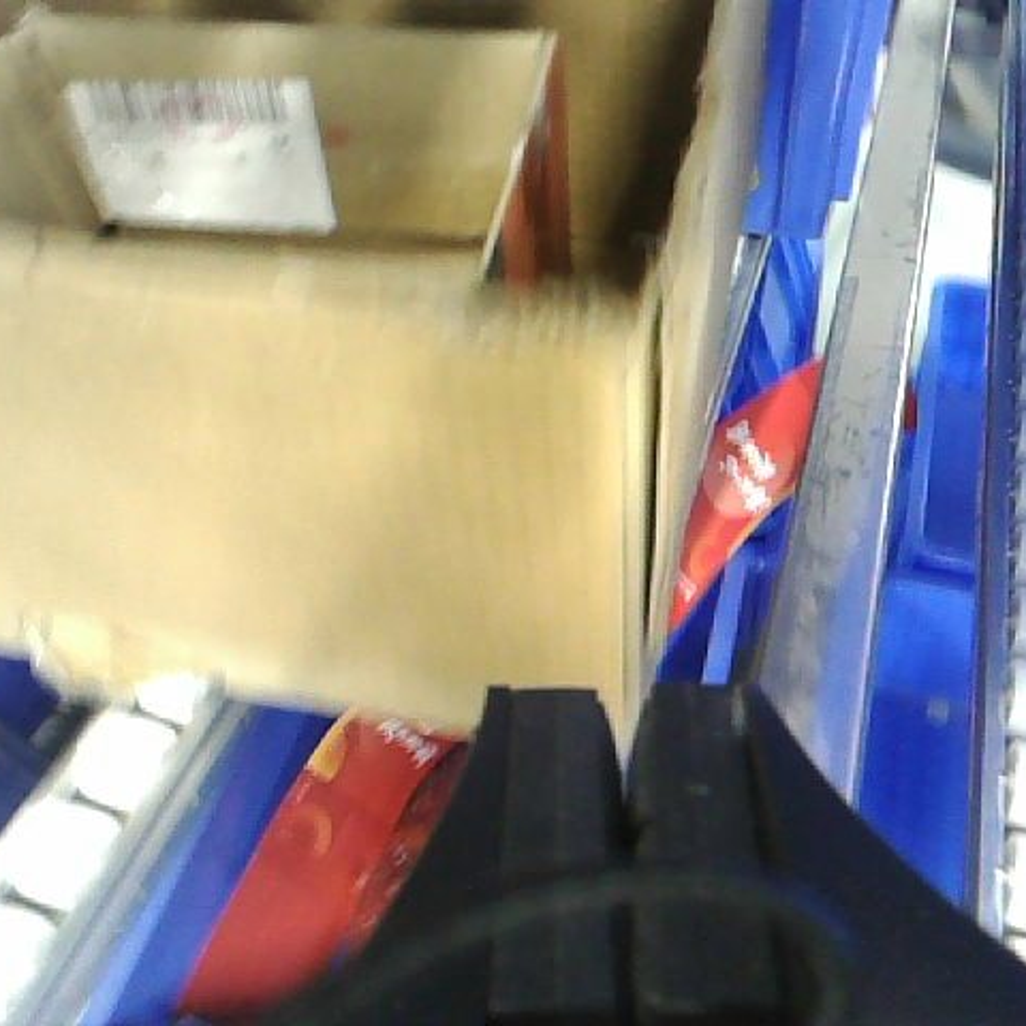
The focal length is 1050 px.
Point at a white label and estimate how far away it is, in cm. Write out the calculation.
Position in the image: (195, 150)
Opposite edges: (78, 156), (323, 156)
Span in pixels = 323 - 78 = 245 px
Real span ≈ 9.6 cm
Distance from the camera = focal length × real span / span in pixels = 1050 × 9.6 / 245 = 41.1 cm
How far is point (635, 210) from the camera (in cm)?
48.4
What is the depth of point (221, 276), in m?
0.23
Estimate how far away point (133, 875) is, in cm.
34.9
